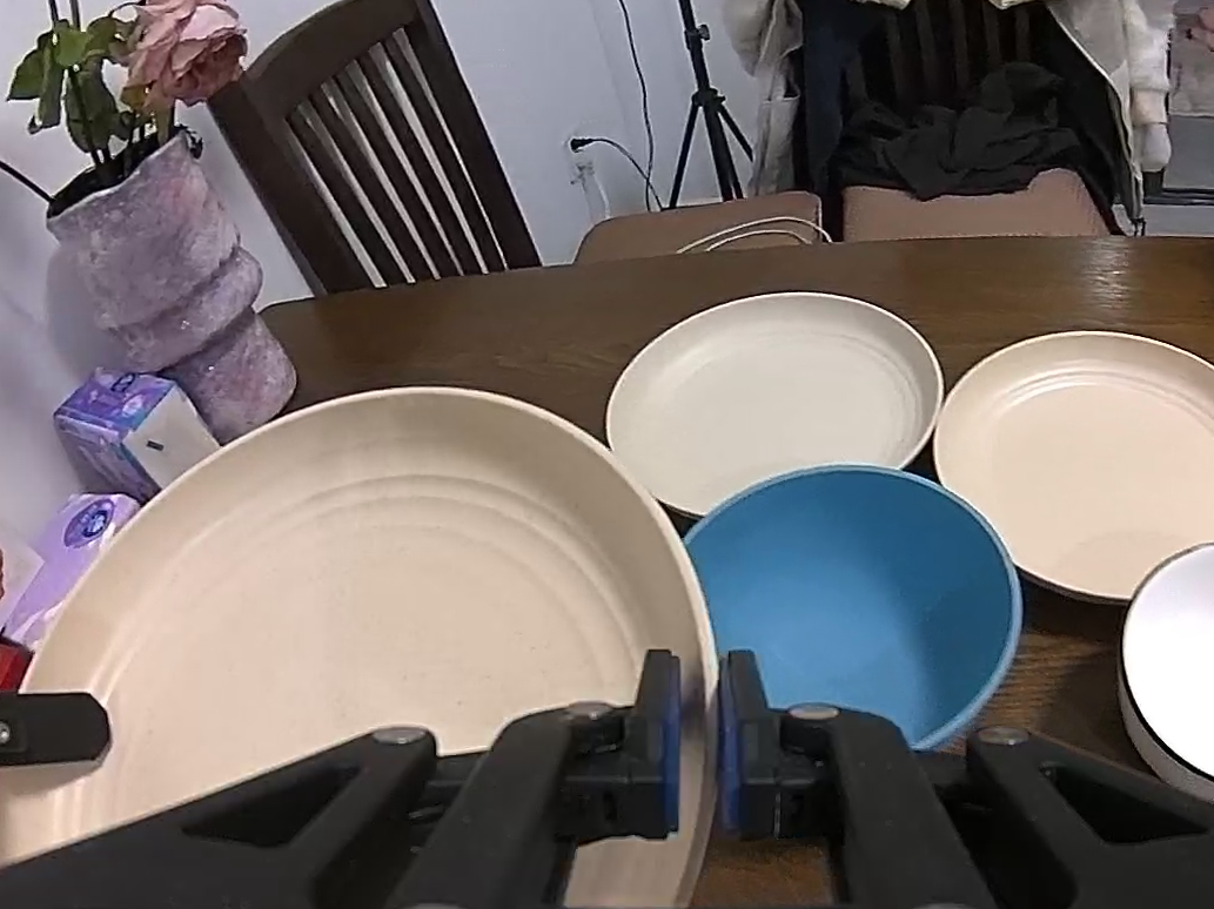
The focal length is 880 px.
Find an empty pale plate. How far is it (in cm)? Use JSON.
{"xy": [775, 401], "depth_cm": 53.5}
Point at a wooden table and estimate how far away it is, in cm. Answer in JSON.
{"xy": [1104, 289], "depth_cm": 56.0}
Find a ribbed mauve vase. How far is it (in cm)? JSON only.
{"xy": [163, 289], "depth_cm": 53.0}
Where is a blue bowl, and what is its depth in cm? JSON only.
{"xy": [857, 594], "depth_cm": 40.4}
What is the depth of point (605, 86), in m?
1.687
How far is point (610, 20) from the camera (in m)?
1.627
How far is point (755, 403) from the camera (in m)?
0.539
